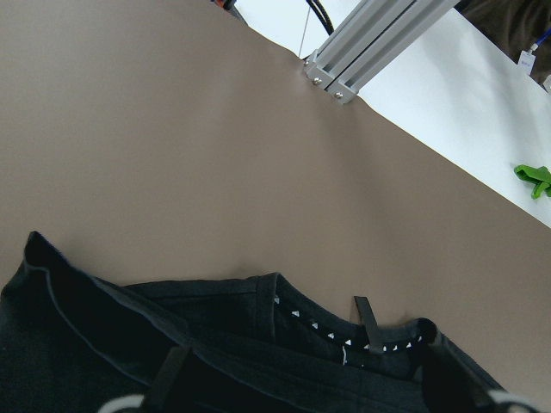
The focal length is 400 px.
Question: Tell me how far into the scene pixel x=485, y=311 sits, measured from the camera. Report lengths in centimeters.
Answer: It's about 50.0 cm away.

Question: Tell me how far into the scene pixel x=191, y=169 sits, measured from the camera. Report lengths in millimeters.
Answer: It's roughly 358 mm from the lens.

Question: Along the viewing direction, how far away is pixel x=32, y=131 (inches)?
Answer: It's 11.7 in away.

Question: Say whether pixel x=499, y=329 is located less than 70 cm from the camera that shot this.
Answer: Yes.

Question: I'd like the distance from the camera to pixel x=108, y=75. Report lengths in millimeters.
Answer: Looks like 348 mm.

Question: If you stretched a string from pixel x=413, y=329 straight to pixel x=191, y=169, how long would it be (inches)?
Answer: Around 11.1 in.

